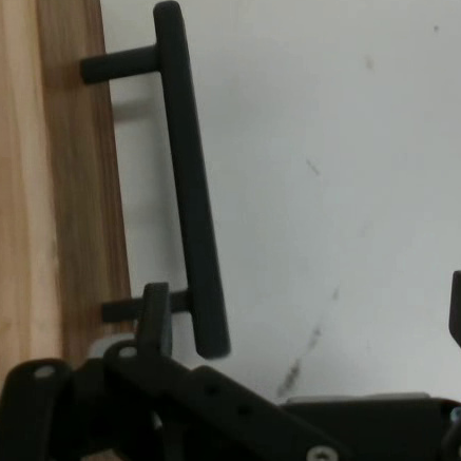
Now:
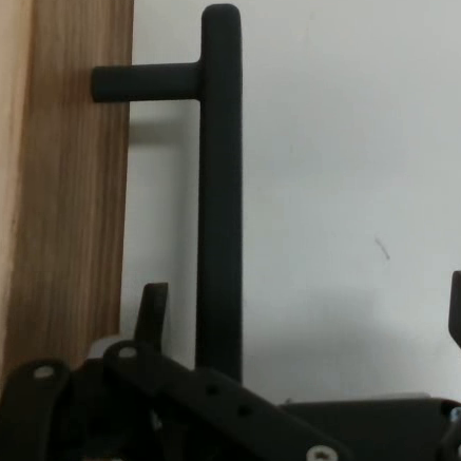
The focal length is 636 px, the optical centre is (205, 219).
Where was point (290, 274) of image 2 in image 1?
[247, 195]
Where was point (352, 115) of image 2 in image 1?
[277, 74]
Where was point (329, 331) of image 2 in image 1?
[280, 231]
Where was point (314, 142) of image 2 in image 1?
[252, 98]
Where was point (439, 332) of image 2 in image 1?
[358, 218]
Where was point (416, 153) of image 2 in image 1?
[327, 95]
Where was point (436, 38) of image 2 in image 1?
[331, 9]
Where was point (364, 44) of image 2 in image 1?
[279, 21]
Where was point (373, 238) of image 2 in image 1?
[304, 160]
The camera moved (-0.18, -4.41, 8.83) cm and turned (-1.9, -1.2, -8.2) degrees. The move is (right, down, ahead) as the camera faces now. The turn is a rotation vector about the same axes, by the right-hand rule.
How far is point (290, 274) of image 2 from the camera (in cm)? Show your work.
Match in image 1: (247, 195)
Lens distortion: small
With the camera's turn undone = (247, 195) rotated by (1.9, 1.2, 8.2) degrees = (265, 181)
Shift in y = 181 - 274 = -93 px
Pixels from centre = 181 - 219 = -38 px
Depth = (focal length * move down - pixels from centre * move ahead) / shift = (636 * (-4.41) - (-38) * 8.83) / (-93) = (-2804.76 - (-335.54)) / (-93) = -2469.22 / (-93) = 26.6 cm
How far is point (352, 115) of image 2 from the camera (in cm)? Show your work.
Match in image 1: (277, 74)
Lens distortion: small
With the camera's turn undone = (277, 74) rotated by (1.9, 1.2, 8.2) degrees = (313, 64)
Shift in y = 64 - 115 = -51 px
Pixels from centre = 64 - 219 = -155 px
Depth = (focal length * move down - pixels from centre * move ahead) / shift = (636 * (-4.41) - (-155) * 8.83) / (-51) = (-2804.76 - (-1368.65)) / (-51) = -1436.11 / (-51) = 28.2 cm
